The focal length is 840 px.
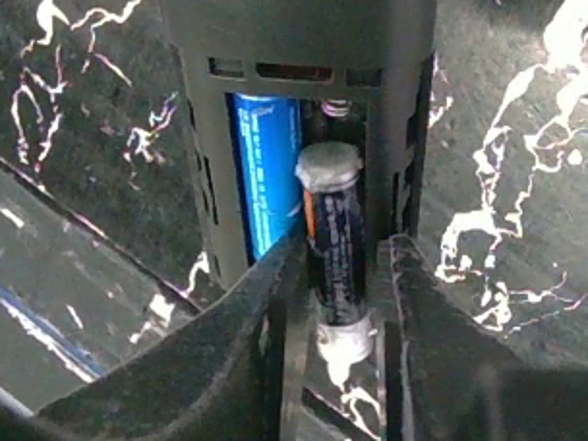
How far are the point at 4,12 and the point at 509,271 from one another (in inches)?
8.20

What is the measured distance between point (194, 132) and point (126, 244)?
219mm

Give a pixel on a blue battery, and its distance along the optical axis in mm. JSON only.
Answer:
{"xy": [262, 167], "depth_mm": 132}

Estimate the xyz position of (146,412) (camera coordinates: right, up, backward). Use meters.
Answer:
(-0.012, -0.016, -0.075)

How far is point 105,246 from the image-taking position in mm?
357

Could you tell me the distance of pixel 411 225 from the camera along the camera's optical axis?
0.147 metres

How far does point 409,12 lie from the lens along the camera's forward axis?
10.8 cm

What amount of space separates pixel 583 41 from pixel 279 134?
130mm

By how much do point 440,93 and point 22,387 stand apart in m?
0.274

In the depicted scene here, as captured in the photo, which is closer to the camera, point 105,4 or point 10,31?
point 105,4

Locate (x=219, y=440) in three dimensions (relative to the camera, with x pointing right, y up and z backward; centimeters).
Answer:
(-0.7, -2.1, -8.6)

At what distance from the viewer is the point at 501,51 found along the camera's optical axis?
0.235 m

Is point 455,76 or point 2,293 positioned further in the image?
point 2,293

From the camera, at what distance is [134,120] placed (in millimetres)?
314

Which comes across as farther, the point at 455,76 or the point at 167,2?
the point at 455,76

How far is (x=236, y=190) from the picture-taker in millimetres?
137

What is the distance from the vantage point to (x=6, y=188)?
37.0 centimetres

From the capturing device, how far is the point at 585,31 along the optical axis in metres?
0.221

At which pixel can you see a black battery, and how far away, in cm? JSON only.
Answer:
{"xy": [335, 238], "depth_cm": 13.8}
